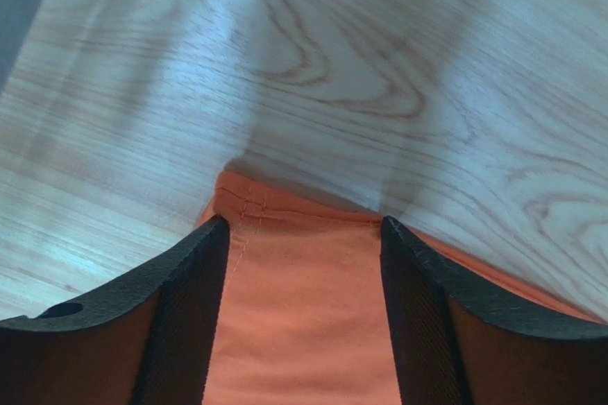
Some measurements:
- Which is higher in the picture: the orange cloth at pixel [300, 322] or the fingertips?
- The fingertips
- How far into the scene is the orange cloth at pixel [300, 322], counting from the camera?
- About 17.9 centimetres
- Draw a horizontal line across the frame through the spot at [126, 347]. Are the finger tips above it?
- Yes
